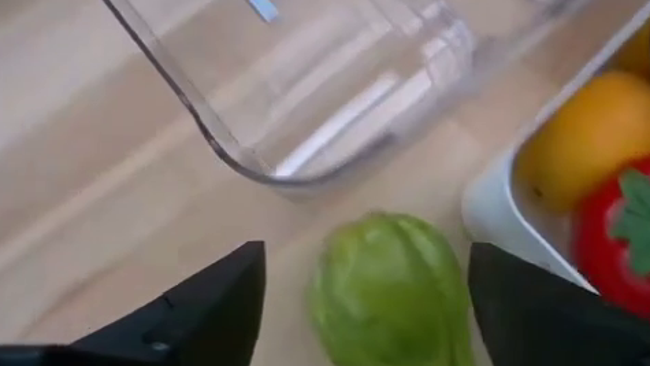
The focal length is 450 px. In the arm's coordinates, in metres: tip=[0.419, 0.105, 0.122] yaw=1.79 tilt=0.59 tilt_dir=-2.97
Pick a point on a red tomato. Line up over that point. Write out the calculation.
Red tomato: pixel (645, 270)
Going straight down, the gripper lands at: (333, 275)
Error right in the image ≈ 0.099 m
Error up in the image ≈ -0.001 m
Image right, in the arm's axes = (cos(yaw), sin(yaw)) = (cos(1.79), sin(1.79)) = (-0.217, 0.976)
Image up, in the arm's axes = (-sin(yaw), cos(yaw)) = (-0.976, -0.217)
Move = error right × image right + error up × image up = 0.099 × (-0.217, 0.976) + (-0.001) × (-0.976, -0.217) = (-0.021, 0.097) m
Goal = tip + move = (0.419, 0.105) + (-0.021, 0.097) = (0.398, 0.202) m
Distance to move = √((-0.021)² + 0.097²) = 0.099 m
Lined up already (within 0.02 m)? 0.099 ≥ 0.02, so no
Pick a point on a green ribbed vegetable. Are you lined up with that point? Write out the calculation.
Green ribbed vegetable: pixel (389, 299)
Going straight down, the gripper lands at: (333, 275)
Error right in the image ≈ 0.022 m
Error up in the image ≈ -0.009 m
Image right, in the arm's axes = (cos(yaw), sin(yaw)) = (cos(1.79), sin(1.79)) = (-0.217, 0.976)
Image up, in the arm's axes = (-sin(yaw), cos(yaw)) = (-0.976, -0.217)
Move = error right × image right + error up × image up = 0.022 × (-0.217, 0.976) + (-0.009) × (-0.976, -0.217) = (0.004, 0.023) m
Goal = tip + move = (0.419, 0.105) + (0.004, 0.023) = (0.423, 0.128) m
Distance to move = √(0.004² + 0.023²) = 0.023 m
Lined up (within 0.02 m)? 0.023 ≥ 0.02, so no
